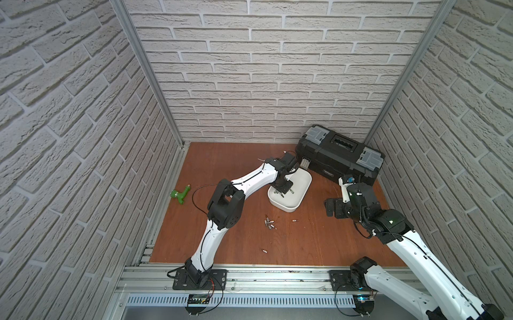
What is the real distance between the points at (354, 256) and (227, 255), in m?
0.536
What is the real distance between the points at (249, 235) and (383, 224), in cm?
55.6
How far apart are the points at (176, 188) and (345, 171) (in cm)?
86.3
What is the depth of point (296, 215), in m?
0.931
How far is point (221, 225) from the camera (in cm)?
56.6
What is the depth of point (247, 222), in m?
0.903
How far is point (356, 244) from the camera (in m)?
0.850
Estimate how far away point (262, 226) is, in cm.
89.5
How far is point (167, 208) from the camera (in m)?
0.949
